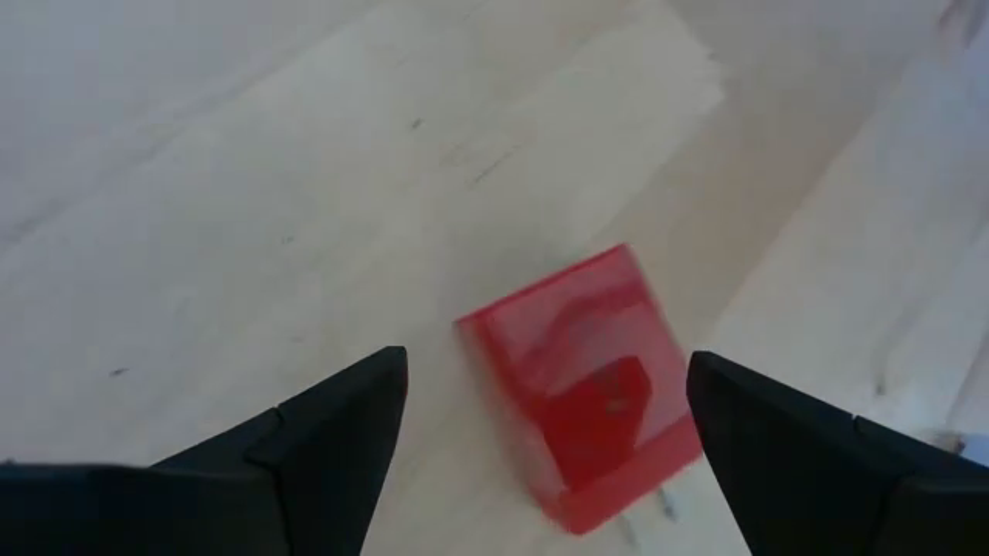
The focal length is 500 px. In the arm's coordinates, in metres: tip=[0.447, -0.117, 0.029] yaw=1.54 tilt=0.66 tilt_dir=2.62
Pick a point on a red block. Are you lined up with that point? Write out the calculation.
Red block: pixel (572, 342)
Going straight down, the gripper lands at: (538, 371)
Gap right in the picture ~ 0.008 m
Gap up in the picture ~ 0.007 m
Picture right, in the arm's axes = (cos(yaw), sin(yaw)) = (cos(1.54), sin(1.54)) = (0.031, 1.000)
Picture up, in the arm's axes = (-sin(yaw), cos(yaw)) = (-1.000, 0.031)
Move = gap right * picture right + gap up * picture up = 0.008 * (0.031, 1.000) + 0.007 * (-1.000, 0.031) = (-0.007, 0.008) m
Goal = tip + move = (0.447, -0.117) + (-0.007, 0.008) = (0.440, -0.109) m
Distance to move = sqrt((-0.007)**2 + 0.008**2) = 0.011 m
Lined up (within 0.02 m)? 0.011 < 0.02, so yes
